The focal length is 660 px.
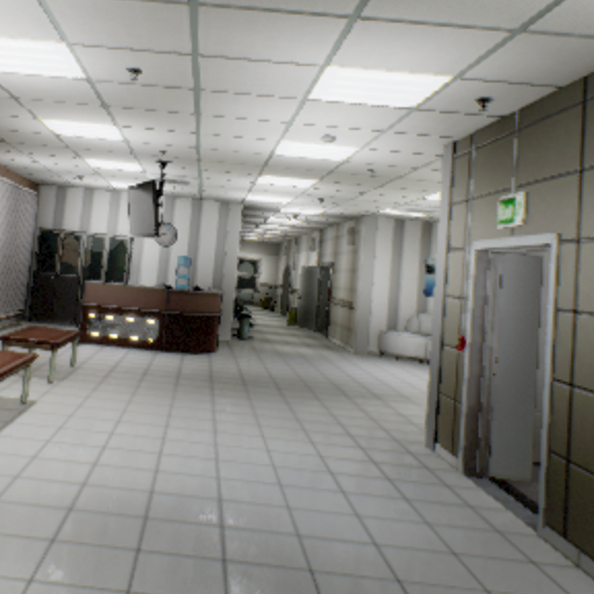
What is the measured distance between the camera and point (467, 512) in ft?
18.5

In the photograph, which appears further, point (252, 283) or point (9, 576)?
point (252, 283)

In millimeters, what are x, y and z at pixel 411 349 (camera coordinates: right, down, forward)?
(2419, 1062, 15744)

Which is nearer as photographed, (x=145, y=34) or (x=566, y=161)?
(x=145, y=34)

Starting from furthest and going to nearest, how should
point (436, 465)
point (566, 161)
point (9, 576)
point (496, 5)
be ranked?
1. point (436, 465)
2. point (566, 161)
3. point (496, 5)
4. point (9, 576)

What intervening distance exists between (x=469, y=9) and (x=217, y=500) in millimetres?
3692

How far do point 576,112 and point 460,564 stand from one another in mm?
3187

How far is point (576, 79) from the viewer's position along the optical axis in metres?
5.06

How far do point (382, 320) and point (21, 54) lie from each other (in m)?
12.5

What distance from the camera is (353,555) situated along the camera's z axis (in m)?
4.43

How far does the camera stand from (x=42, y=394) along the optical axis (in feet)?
24.8

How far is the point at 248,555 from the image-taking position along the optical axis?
13.7 ft

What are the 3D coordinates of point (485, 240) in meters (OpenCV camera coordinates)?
(1.68, -0.57, 6.44)

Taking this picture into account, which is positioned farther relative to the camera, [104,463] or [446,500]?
[446,500]

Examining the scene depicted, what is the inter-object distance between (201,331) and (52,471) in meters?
7.77

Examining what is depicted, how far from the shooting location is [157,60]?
5025 mm

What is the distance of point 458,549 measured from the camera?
15.9 feet

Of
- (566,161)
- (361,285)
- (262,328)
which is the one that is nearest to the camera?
(566,161)

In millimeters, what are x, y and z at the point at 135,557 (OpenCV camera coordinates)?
(-942, 1452, 3864)

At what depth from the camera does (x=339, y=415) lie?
8.74m

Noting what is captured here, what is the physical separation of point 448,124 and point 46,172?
8.94 meters

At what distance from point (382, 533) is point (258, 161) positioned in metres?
6.00

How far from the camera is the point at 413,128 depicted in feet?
22.7
